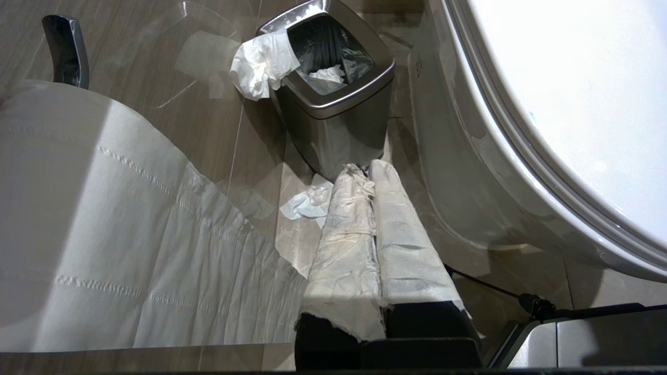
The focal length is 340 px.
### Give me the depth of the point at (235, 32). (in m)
0.493 m.

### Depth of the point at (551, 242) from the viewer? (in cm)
37.1 cm.

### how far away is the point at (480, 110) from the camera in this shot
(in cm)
36.0 cm.

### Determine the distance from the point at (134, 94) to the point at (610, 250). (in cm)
44.3 cm.

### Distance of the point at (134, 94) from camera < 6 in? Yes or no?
No.

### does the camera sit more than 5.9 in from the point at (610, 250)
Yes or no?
Yes.

